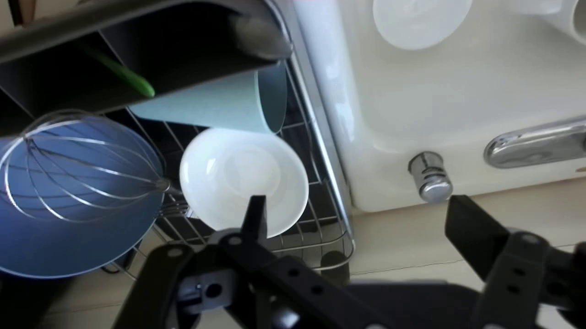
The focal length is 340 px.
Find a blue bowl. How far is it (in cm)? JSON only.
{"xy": [62, 242], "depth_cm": 37.8}
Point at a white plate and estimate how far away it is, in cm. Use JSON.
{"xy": [241, 165], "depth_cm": 38.7}
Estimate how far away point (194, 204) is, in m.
0.38
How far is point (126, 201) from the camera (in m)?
0.40
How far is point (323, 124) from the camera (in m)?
0.37
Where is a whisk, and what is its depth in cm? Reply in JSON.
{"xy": [82, 168], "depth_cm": 38.8}
